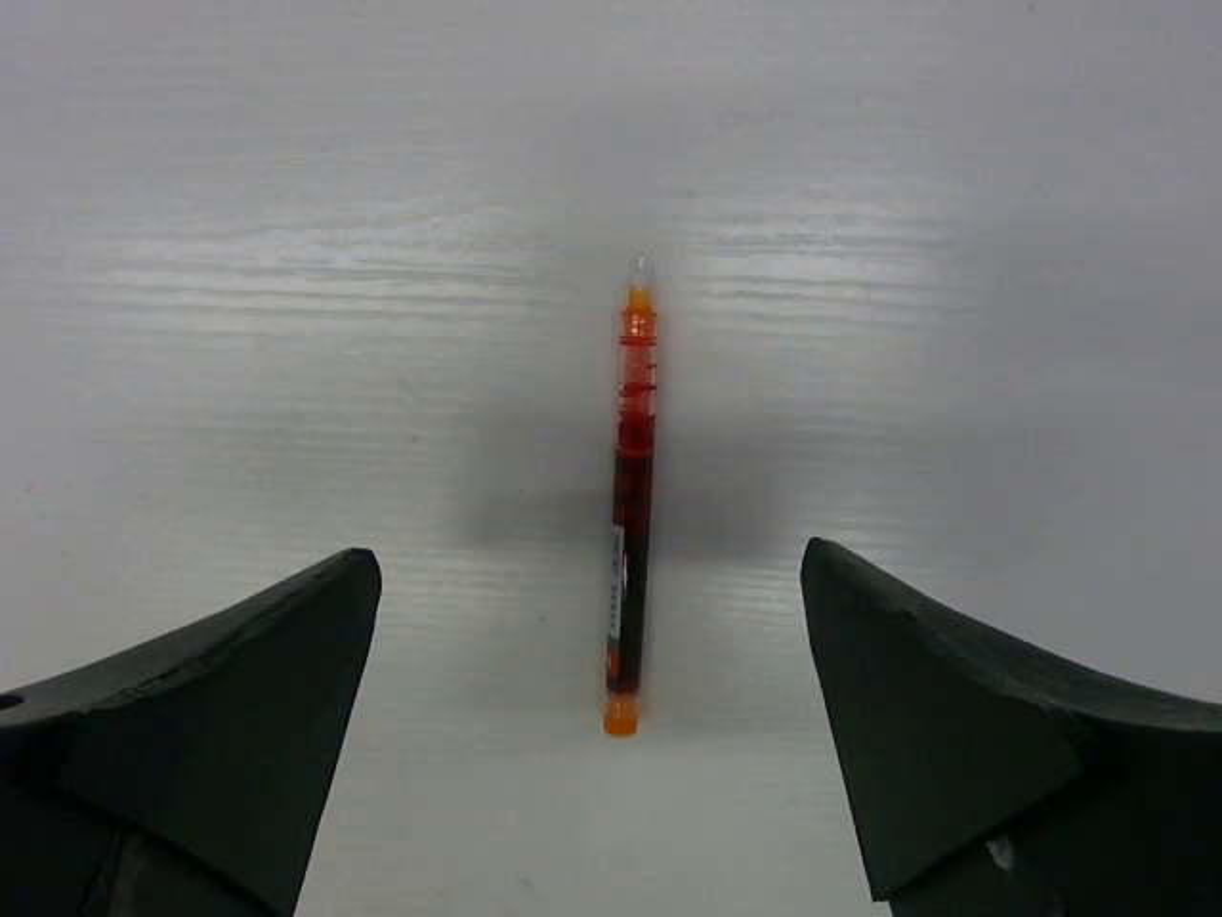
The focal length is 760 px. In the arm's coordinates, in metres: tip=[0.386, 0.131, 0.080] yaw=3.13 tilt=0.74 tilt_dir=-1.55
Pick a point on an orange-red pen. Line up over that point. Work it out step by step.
Orange-red pen: at (631, 516)
Going straight down, the gripper lands at: (601, 514)
Error right in the picture ≈ 0.008 m
Error up in the picture ≈ 0.000 m
Picture right, in the arm's axes = (cos(yaw), sin(yaw)) = (cos(3.13), sin(3.13)) = (-1.000, 0.012)
Picture up, in the arm's axes = (-sin(yaw), cos(yaw)) = (-0.012, -1.000)
Move = error right × picture right + error up × picture up = 0.008 × (-1.000, 0.012) + 0.000 × (-0.012, -1.000) = (-0.008, 0.000) m
New position = tip + move = (0.386, 0.131) + (-0.008, 0.000) = (0.378, 0.131) m
Distance to move = √((-0.008)² + 0.000²) = 0.008 m
Lined up before the move (within 0.02 m)? 0.008 < 0.02, so yes
